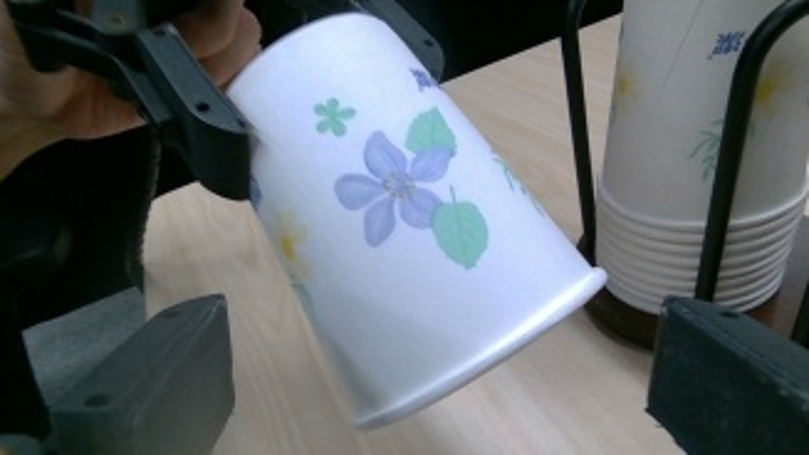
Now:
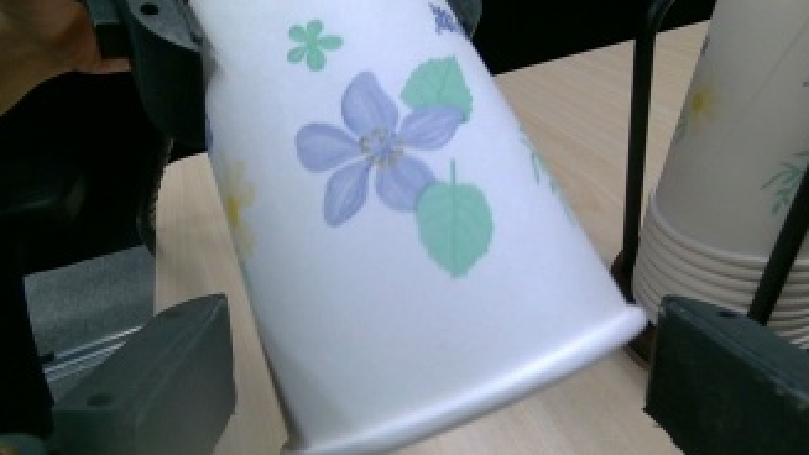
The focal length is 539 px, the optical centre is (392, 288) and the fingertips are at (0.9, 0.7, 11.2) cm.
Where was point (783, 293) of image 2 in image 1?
[724, 252]
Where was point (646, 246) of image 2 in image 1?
[602, 226]
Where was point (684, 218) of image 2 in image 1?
[630, 196]
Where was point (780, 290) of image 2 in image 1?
[722, 250]
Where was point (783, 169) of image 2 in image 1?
[704, 138]
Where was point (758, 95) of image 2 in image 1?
[670, 72]
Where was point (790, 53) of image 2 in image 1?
[691, 31]
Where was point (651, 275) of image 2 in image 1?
[611, 253]
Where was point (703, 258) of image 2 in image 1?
[652, 230]
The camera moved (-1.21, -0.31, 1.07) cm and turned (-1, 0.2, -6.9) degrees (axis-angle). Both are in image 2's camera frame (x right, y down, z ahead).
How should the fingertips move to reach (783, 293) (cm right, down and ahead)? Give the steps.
Match in image 1: (724, 252)
Lens distortion: small
With the camera's turn undone = (724, 252) rotated by (1, -0.2, 6.9) degrees = (724, 283)
Disparity in x = 724 - 783 = -59 px
Pixels from centre = 724 - 392 = 332 px
Depth = (focal length * move right - pixels from centre * move ahead) / disparity = (539 * (-1.21) - 332 * 1.07) / (-59) = (-652.19 - 355.24) / (-59) = -1007.43 / (-59) = 17.1 cm
Right of the camera = (x - centre x) * depth / focal length = (783 - 392) * 17.1 / 539 = 12.4 cm
Down from the camera = (y - centre y) * depth / focal length = (293 - 288) * 17.1 / 539 = 0.2 cm
Offset = (right, down, depth) - fingertips = (12.4, 0.2, 17.1) - (0.9, 0.7, 11.2) = (11.5, -0.5, 5.9) cm
Would the fingertips close on that exact spot? no
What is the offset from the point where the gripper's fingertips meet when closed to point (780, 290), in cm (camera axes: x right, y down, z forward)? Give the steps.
Match in image 1: (722, 250)
Lens distortion: small
With the camera's turn undone = (722, 250) rotated by (1, -0.2, 6.9) degrees = (722, 280)
Disparity in x = 722 - 780 = -58 px
Pixels from centre = 722 - 392 = 330 px
Depth = (focal length * move right - pixels from centre * move ahead) / disparity = (539 * (-1.21) - 330 * 1.07) / (-58) = (-652.19 - 353.1) / (-58) = -1005.29 / (-58) = 17.3 cm
Right of the camera = (x - centre x) * depth / focal length = (780 - 392) * 17.3 / 539 = 12.5 cm
Down from the camera = (y - centre y) * depth / focal length = (290 - 288) * 17.3 / 539 = 0.1 cm
Offset = (right, down, depth) - fingertips = (12.5, 0.1, 17.3) - (0.9, 0.7, 11.2) = (11.6, -0.6, 6.1) cm
Would the fingertips close on that exact spot? no
